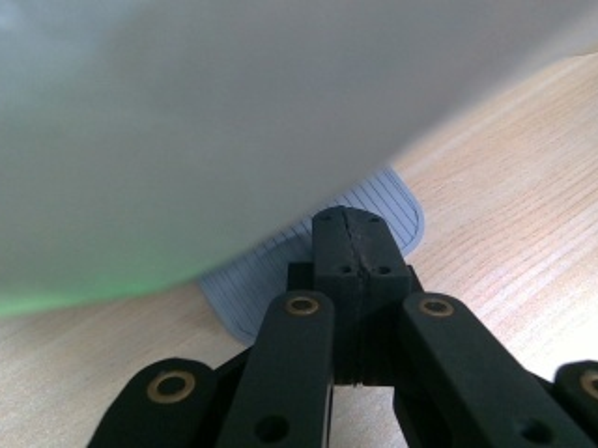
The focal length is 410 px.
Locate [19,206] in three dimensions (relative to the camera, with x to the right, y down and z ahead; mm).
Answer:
(-84, -5, 124)

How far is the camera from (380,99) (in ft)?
0.473

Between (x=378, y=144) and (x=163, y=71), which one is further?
(x=378, y=144)

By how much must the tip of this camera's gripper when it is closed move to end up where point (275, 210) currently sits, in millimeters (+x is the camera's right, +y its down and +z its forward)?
(-21, -12, 22)

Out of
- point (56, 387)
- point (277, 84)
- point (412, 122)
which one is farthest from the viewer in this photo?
point (412, 122)

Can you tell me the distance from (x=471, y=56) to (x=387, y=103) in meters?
0.045

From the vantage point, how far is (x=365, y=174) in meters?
0.144

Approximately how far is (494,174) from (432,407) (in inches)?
4.27

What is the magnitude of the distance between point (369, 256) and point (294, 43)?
8.1 centimetres

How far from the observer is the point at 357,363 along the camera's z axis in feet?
0.252

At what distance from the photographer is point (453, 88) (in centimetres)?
16.0

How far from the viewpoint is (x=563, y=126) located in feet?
0.519

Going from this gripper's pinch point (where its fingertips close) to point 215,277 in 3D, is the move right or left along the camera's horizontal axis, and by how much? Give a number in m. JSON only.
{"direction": "left", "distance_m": 0.038}

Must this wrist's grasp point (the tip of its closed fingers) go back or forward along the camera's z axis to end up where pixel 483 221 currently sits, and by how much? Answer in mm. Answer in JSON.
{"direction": "forward", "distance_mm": 23}

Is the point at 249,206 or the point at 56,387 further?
the point at 249,206

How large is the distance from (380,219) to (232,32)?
7.5 cm

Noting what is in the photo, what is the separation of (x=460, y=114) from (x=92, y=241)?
0.461ft

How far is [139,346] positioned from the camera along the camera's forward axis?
114mm

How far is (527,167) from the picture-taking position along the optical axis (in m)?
0.148

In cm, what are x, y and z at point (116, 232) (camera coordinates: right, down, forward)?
(-5.5, 0.3, 12.4)

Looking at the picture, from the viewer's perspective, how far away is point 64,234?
0.124 m

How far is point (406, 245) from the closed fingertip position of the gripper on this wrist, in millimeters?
23

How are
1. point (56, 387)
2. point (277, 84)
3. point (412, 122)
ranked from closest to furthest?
point (56, 387) → point (277, 84) → point (412, 122)

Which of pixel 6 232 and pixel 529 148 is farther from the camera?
pixel 529 148

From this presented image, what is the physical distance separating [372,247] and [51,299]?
95 millimetres

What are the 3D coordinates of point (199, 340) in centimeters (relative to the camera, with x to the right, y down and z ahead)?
(-2.8, 3.3, 11.5)

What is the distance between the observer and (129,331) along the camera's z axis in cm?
11.6
